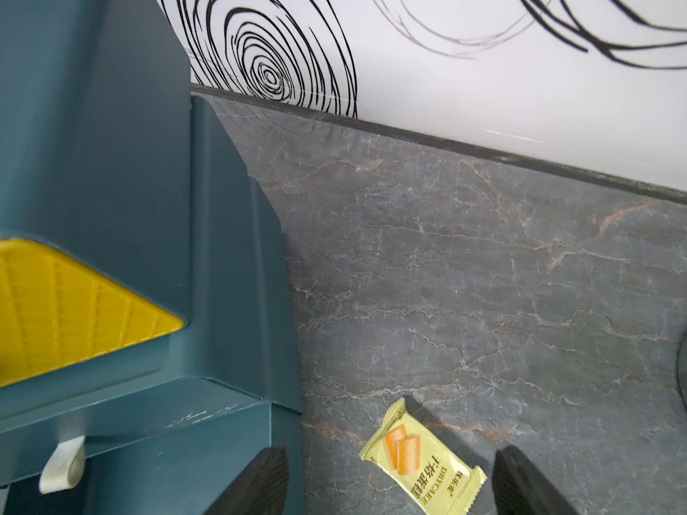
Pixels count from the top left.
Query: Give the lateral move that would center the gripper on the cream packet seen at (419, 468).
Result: right 21 mm
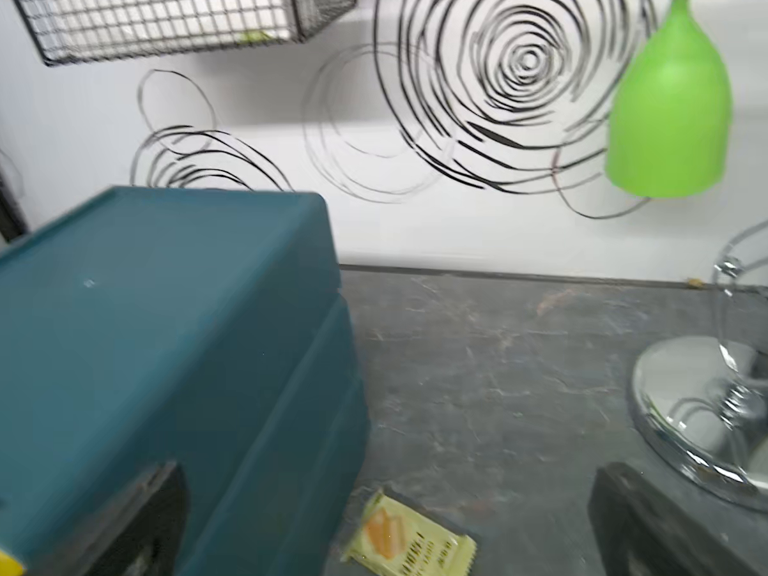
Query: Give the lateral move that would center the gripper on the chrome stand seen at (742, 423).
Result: right 275 mm
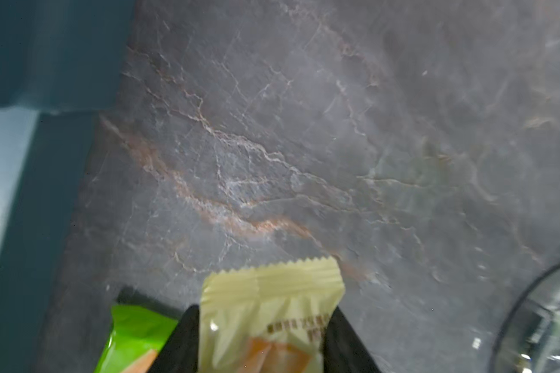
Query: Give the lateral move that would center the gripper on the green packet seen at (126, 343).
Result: left 64 mm
